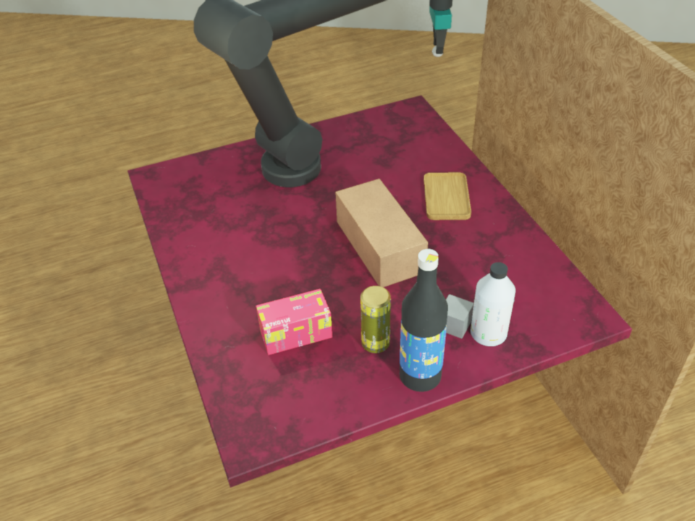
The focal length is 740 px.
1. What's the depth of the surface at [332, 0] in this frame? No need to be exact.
5ft
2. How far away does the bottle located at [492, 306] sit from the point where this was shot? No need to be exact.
4ft
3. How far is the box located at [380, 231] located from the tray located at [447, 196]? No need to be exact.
1ft
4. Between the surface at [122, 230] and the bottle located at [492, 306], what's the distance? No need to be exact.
6ft
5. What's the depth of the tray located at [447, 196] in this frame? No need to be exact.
6ft
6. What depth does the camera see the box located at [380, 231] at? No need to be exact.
5ft
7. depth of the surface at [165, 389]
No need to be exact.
7ft
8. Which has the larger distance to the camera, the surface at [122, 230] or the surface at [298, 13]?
the surface at [122, 230]
